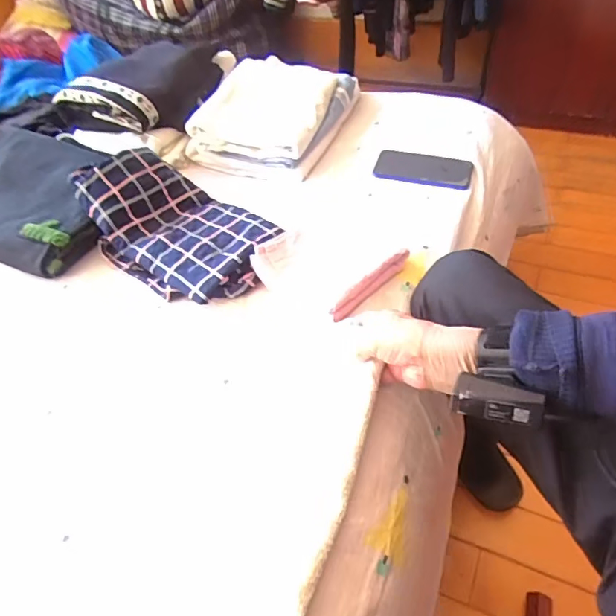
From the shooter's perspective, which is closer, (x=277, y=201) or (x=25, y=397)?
(x=25, y=397)

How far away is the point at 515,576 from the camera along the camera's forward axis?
2.458ft

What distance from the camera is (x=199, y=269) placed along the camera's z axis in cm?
68.2

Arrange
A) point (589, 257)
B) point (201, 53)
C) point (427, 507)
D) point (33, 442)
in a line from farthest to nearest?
point (589, 257) → point (201, 53) → point (33, 442) → point (427, 507)

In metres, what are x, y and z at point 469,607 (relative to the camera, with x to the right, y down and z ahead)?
(0.239, 0.442, 0.717)

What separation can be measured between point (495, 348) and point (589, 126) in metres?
1.543

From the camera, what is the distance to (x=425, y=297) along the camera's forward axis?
546 mm

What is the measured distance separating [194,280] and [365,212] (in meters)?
0.410

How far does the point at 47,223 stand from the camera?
0.760 metres

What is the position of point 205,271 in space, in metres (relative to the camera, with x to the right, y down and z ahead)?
(-0.142, -0.051, 0.676)

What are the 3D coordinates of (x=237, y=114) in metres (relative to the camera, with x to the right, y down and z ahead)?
(-0.173, -0.476, 1.194)

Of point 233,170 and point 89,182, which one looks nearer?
point 89,182

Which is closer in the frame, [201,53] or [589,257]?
[201,53]

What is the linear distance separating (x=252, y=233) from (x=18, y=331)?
381mm

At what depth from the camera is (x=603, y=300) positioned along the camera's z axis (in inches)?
48.15

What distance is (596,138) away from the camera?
5.280 ft

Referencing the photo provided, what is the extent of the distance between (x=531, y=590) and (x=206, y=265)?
68.7 cm

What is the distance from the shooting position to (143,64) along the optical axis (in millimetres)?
1098

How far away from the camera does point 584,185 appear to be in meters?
1.416

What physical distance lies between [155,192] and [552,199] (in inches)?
43.77

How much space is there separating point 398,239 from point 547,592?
64.0 cm

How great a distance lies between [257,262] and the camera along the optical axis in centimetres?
67.3

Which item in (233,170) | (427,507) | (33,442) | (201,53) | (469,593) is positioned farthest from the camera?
(201,53)
